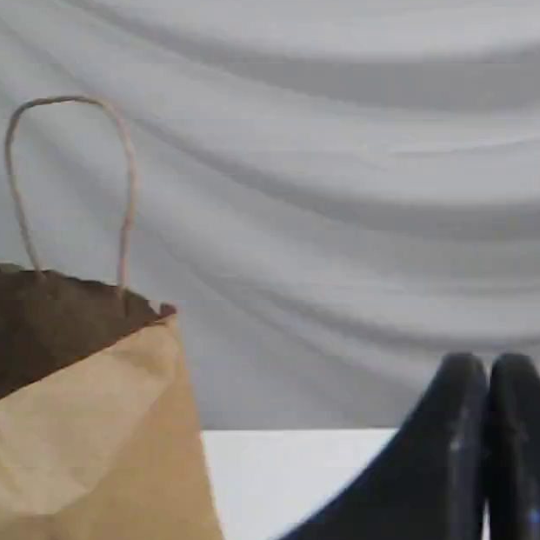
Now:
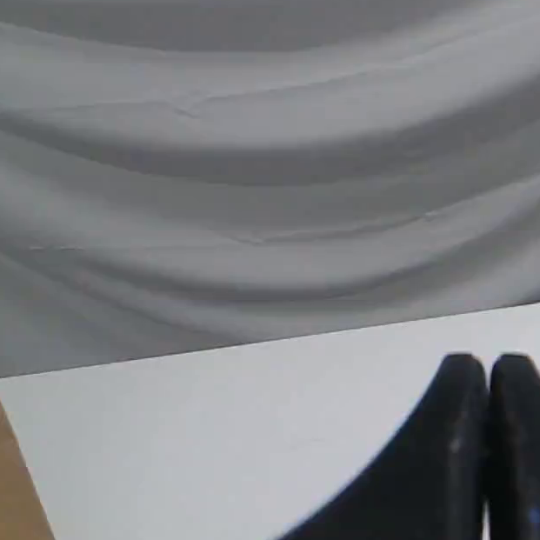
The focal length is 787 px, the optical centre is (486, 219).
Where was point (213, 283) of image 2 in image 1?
[375, 324]
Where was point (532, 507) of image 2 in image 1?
on the gripper
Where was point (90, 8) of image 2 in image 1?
[293, 63]
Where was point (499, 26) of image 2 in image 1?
out of view
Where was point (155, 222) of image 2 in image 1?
[329, 261]
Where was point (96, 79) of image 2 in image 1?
[292, 128]
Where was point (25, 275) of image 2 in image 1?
[212, 297]
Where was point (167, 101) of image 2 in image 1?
[351, 152]
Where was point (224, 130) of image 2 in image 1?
[400, 183]
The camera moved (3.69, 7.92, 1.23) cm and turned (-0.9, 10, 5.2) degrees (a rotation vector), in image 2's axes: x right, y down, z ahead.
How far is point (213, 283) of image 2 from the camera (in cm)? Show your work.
In image 1: (375, 324)
Lens distortion: small
With the camera's turn undone = (375, 324) rotated by (0.9, -10, -5.2) degrees = (240, 332)
Parallax in y = 332 - 283 = 49 px
Pixels from centre = 332 - 219 = 113 px
Depth = (focal length * move down - pixels from centre * move ahead) / parallax = (787 * 7.92 - 113 * 1.23) / 49 = (6233.04 - 138.99) / 49 = 6094.05 / 49 = 124.4 cm
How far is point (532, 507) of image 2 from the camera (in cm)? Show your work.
In image 1: it moves with the camera, so can't triangulate
Depth: about 7.3 cm
